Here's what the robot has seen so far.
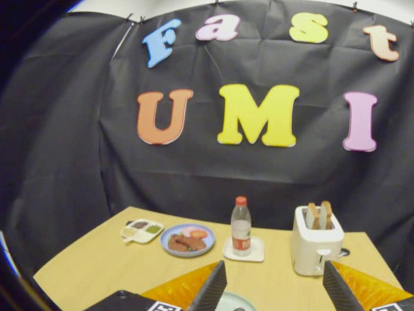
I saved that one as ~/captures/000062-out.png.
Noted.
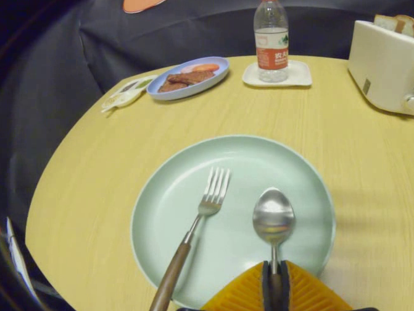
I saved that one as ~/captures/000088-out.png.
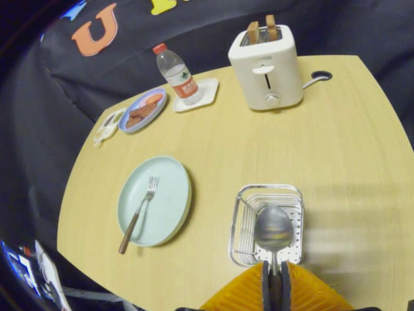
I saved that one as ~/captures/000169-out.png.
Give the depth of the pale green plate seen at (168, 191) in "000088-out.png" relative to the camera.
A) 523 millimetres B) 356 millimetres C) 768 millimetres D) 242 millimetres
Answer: D
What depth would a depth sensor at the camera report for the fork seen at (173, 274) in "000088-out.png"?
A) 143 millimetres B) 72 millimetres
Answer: A
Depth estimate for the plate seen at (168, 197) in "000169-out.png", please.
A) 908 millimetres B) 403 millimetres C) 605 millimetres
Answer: B
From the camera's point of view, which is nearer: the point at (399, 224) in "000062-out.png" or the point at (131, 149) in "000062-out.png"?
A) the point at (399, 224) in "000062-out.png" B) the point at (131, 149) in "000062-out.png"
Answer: A
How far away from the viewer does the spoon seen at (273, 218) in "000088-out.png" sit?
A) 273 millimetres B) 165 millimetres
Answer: B
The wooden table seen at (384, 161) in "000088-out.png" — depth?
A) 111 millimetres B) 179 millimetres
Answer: B
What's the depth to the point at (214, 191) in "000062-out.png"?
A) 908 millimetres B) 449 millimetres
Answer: A
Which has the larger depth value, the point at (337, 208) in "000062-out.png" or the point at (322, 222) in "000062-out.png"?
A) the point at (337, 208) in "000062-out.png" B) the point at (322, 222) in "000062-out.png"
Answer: A
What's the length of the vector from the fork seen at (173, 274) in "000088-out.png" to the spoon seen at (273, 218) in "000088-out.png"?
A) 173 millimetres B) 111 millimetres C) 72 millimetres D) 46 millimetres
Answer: B
